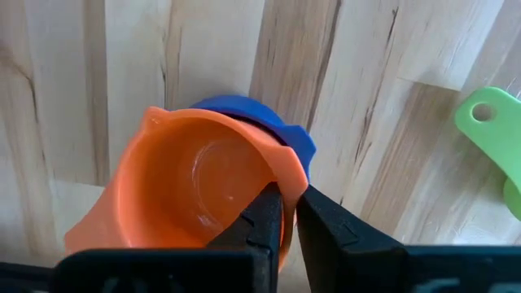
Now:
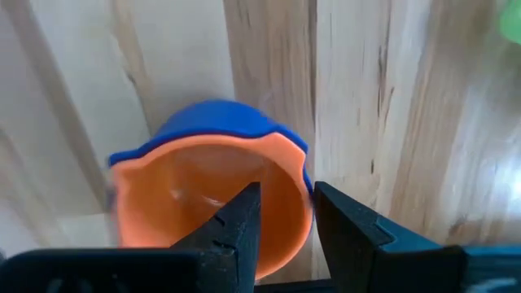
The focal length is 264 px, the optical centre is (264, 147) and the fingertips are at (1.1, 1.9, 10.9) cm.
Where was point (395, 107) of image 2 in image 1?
[369, 158]
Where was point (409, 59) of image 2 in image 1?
[387, 123]
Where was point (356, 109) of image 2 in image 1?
[339, 151]
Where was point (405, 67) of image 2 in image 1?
[384, 129]
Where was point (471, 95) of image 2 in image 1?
[430, 163]
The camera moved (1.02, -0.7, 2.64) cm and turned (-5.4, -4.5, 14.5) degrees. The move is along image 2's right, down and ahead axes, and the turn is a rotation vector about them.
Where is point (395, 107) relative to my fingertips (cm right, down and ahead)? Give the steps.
Same point in image 1: (369, 158)
Lens distortion: small
With the camera's turn undone = (369, 158) rotated by (5.4, 4.5, -14.5) degrees = (390, 103)
Disparity in x = 390 - 395 = -5 px, too small to triangulate
Depth by eye ≈ 15.3 cm
Right of the camera = (x - centre x) × depth / focal length = (395 - 264) × 15.3 / 264 = 7.6 cm
Down from the camera = (y - centre y) × depth / focal length = (107 - 147) × 15.3 / 264 = -2.3 cm
Offset = (right, down, depth) - fingertips = (7.6, -2.3, 15.3) - (1.1, 1.9, 10.9) = (6.5, -4.2, 4.4) cm
If I closed now, would that point be between the fingertips? no
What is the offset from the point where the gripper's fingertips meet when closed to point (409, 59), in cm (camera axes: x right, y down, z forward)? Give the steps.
Same point in image 1: (387, 123)
Lens distortion: small
With the camera's turn undone = (387, 123) rotated by (5.4, 4.5, -14.5) degrees = (402, 62)
Disparity in x = 402 - 409 = -7 px, too small to triangulate
Depth by eye ≈ 14.0 cm
Right of the camera = (x - centre x) × depth / focal length = (409 - 264) × 14.0 / 264 = 7.7 cm
Down from the camera = (y - centre y) × depth / focal length = (59 - 147) × 14.0 / 264 = -4.7 cm
Offset = (right, down, depth) - fingertips = (7.7, -4.7, 14.0) - (1.1, 1.9, 10.9) = (6.6, -6.6, 3.1) cm
If I closed now, would that point be between the fingertips? no
